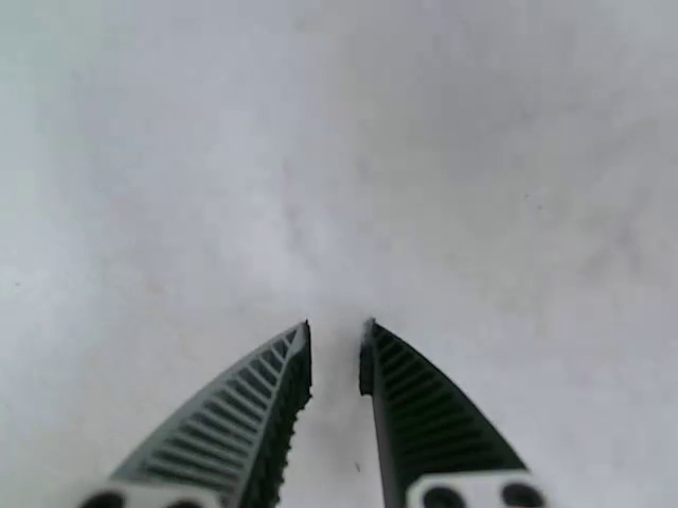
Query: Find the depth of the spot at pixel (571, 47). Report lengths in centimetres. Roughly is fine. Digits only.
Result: 12
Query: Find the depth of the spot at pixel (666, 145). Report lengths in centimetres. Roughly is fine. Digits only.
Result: 11
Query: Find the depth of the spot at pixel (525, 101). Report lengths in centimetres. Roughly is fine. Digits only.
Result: 12
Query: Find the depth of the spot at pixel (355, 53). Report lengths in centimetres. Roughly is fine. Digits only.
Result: 13
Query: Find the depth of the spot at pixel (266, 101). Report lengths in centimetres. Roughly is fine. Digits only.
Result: 14
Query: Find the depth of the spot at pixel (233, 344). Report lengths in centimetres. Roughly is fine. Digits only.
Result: 14
